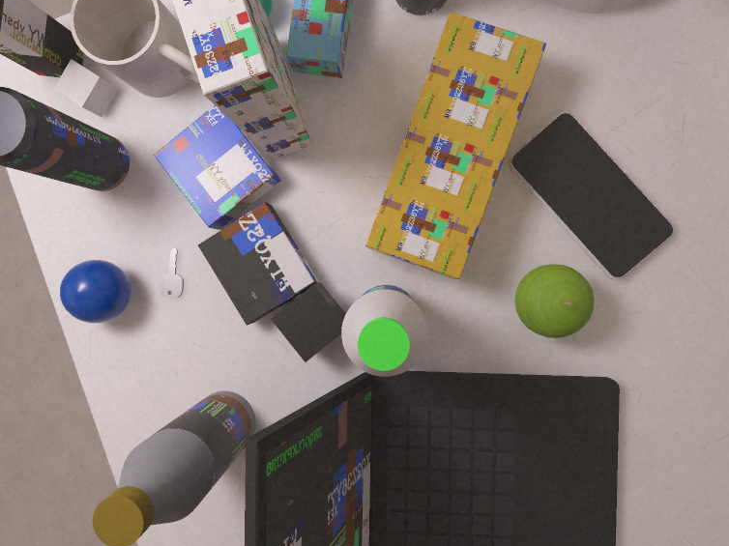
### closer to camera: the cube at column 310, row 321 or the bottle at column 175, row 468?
bottle

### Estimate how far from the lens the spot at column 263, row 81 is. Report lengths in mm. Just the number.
302

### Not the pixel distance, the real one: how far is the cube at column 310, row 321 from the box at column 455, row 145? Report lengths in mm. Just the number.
184

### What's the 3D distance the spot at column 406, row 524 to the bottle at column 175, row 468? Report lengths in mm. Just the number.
227

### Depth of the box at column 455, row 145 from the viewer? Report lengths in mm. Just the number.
403

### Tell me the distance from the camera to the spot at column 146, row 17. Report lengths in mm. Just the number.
462

